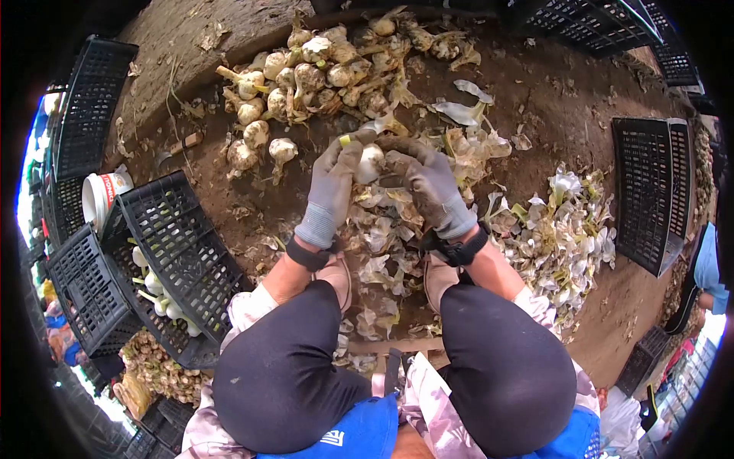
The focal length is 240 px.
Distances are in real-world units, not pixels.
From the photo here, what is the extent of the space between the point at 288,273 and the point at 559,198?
1.953 ft

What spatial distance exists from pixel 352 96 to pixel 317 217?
226mm

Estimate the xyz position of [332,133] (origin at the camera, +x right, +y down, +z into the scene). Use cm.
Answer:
(-8.5, -18.5, 41.0)

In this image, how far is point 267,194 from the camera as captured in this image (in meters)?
0.47

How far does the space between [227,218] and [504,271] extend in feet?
1.96

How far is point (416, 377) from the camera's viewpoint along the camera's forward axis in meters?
0.19

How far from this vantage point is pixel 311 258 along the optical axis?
295 mm

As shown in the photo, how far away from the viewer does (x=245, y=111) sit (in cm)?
34.4

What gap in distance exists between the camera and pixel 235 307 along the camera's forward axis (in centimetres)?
27.1

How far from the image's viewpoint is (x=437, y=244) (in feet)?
1.09

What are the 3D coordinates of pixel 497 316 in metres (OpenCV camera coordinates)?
(0.112, 0.079, 0.189)

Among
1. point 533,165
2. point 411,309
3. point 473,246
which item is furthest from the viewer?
point 411,309

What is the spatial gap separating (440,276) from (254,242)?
0.45 meters

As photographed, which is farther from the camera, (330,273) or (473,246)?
(330,273)

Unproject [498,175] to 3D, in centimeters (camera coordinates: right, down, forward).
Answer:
(25.8, -12.1, 44.7)

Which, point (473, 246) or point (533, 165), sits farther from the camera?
point (533, 165)

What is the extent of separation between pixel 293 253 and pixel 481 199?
40.1 cm

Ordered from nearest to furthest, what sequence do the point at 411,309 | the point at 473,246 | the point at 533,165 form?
the point at 473,246, the point at 533,165, the point at 411,309

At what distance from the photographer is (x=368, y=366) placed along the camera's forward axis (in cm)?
57.9

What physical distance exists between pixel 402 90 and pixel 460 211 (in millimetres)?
243

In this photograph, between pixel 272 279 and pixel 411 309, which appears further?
pixel 411 309

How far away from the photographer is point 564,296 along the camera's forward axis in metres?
0.45

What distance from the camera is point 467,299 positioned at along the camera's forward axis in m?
0.29
